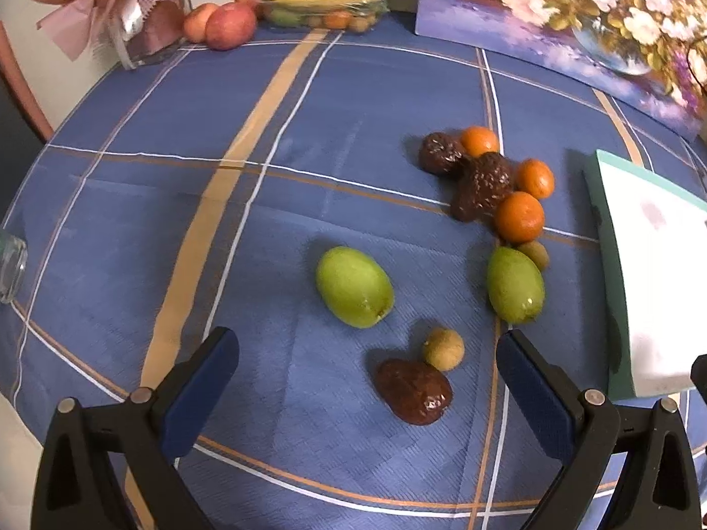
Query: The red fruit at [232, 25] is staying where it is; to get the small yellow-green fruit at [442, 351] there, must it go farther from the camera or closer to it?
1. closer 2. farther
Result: 2
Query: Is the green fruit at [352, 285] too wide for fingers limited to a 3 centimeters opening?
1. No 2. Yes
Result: 2
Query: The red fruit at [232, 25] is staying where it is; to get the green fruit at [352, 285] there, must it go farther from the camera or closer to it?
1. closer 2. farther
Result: 2
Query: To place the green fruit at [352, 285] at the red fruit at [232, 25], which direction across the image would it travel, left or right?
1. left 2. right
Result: 1
